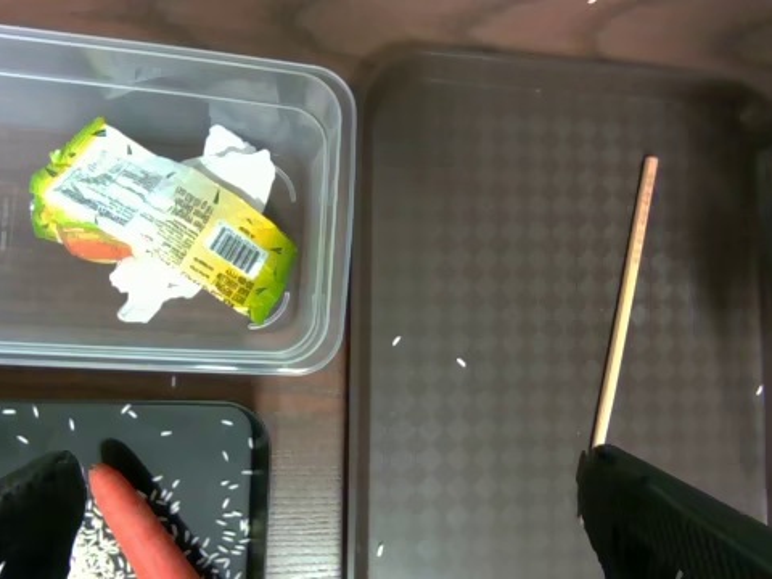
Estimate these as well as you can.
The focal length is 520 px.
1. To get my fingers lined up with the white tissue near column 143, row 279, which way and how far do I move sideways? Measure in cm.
left: 10
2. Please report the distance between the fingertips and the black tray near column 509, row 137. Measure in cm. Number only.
30
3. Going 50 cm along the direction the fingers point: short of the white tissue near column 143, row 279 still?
no
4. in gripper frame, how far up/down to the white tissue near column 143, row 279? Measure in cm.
down: 5
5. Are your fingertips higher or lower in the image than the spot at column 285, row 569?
higher
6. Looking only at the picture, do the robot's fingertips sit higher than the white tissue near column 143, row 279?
no
